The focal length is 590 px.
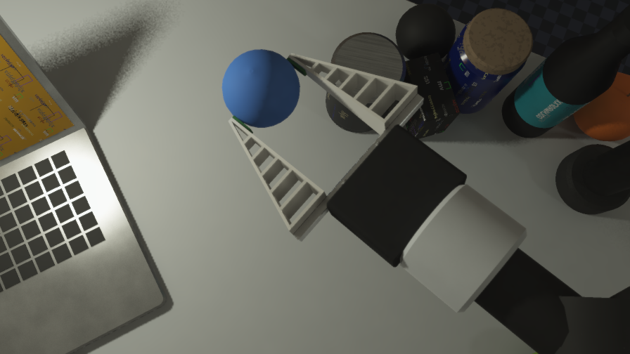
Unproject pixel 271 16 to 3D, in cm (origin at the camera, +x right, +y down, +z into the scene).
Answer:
(-5.2, -19.1, 69.7)

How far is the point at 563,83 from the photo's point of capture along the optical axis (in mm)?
539

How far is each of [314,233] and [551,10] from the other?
111.2 centimetres

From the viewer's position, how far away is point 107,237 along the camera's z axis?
62.4 cm

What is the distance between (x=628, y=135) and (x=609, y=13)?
0.99 metres

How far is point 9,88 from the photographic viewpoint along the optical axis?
1.872ft

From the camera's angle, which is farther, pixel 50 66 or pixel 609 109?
pixel 50 66

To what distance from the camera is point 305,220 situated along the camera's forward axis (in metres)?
0.39

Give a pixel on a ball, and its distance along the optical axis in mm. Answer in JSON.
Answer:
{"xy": [261, 88], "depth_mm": 401}

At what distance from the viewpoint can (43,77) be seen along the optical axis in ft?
1.90

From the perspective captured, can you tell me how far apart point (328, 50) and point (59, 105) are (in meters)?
0.30

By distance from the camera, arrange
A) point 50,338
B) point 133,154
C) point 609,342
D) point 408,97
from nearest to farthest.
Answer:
point 609,342 → point 408,97 → point 50,338 → point 133,154

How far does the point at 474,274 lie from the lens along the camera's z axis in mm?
338

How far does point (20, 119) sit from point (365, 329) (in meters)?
0.42

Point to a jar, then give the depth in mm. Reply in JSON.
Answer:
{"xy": [487, 57], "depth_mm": 554}

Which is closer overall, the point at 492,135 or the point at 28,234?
the point at 28,234

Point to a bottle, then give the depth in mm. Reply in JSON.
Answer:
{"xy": [568, 79], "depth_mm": 533}

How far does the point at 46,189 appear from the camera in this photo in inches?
24.85

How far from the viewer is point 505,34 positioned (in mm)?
560

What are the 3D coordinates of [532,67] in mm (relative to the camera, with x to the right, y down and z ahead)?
(258, -129, 693)
